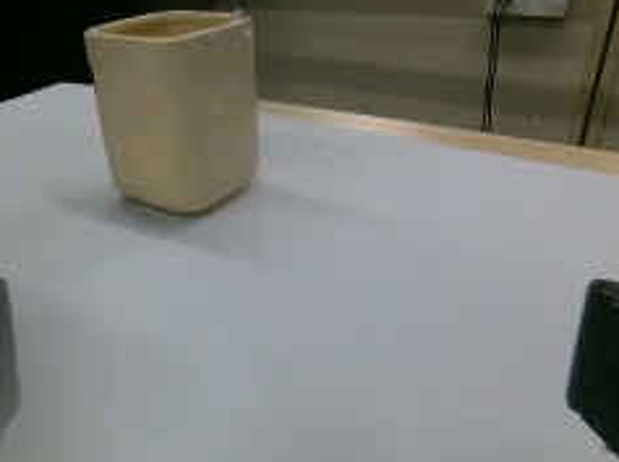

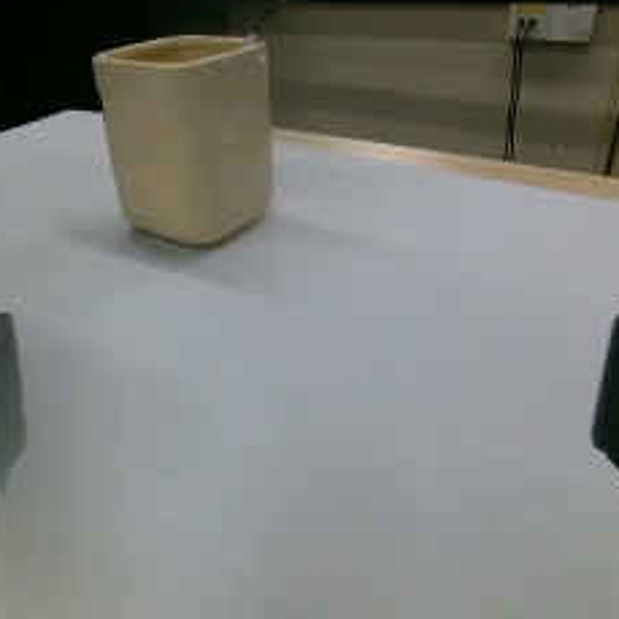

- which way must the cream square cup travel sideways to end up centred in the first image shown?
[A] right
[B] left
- [A] right
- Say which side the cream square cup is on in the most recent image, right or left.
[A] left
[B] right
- [A] left
